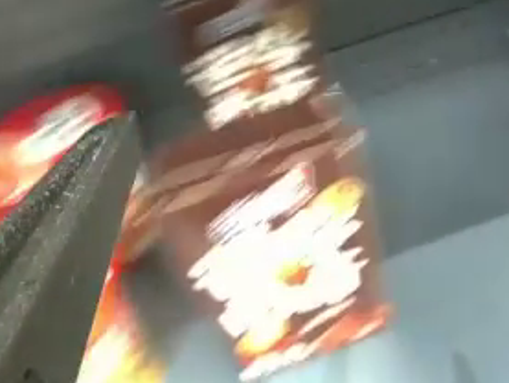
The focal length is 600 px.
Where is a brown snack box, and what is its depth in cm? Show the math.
Pixel: (263, 192)
Endpoints: (176, 271), (370, 209)
Size in the image = √((370 − 176)² + (271 − 209)²) = 204 px
Real size ≈ 9.2 cm
Depth = focal length × real size ÷ size in the image = 600 × 9.2 ÷ 204 = 27.1 cm
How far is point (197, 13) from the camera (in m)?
0.381
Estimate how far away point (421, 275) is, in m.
0.384
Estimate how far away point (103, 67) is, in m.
0.437
